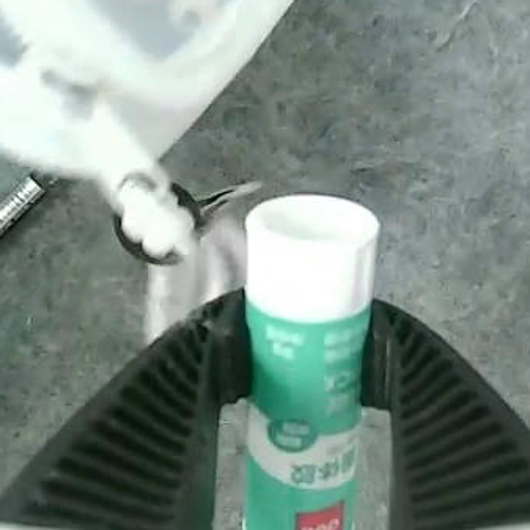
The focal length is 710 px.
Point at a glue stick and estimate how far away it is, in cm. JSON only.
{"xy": [310, 282], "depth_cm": 11.2}
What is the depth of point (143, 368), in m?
0.107
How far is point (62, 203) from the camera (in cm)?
28.0
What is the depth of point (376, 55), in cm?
29.6
